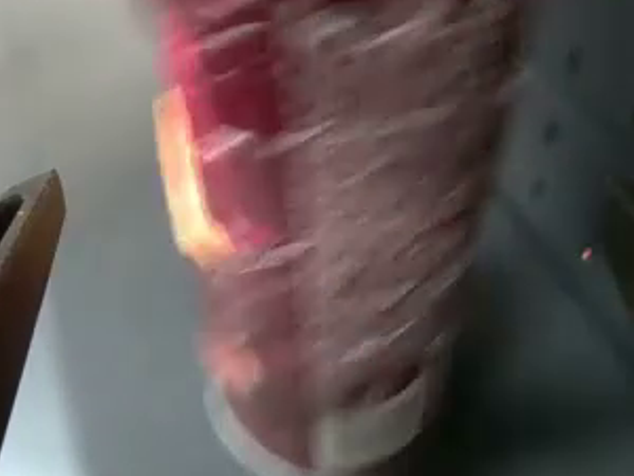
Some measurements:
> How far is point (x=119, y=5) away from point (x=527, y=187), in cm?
23 cm
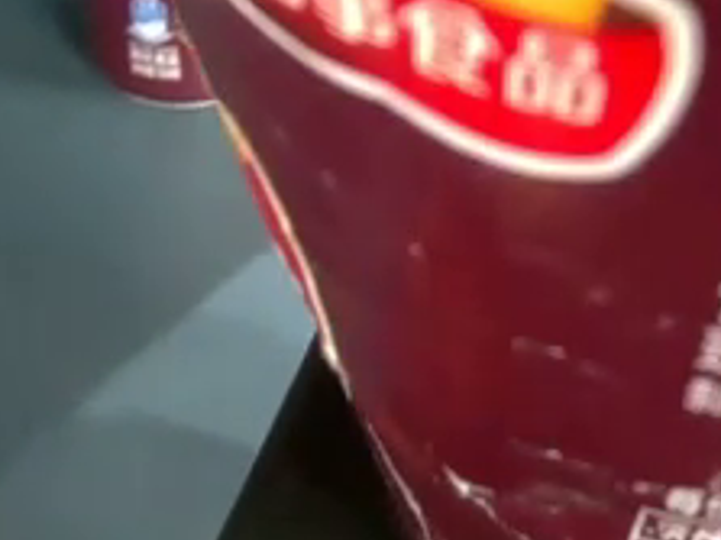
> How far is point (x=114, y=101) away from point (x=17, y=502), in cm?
15 cm
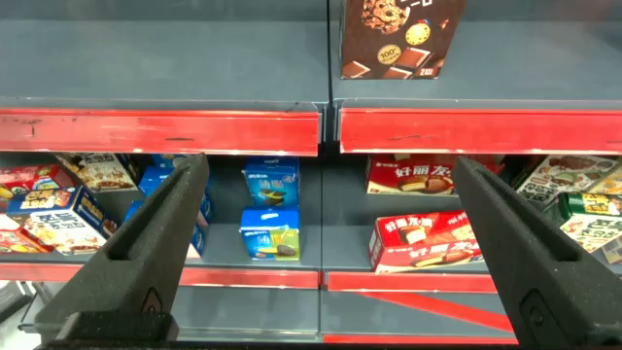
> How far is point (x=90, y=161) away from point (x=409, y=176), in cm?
62 cm
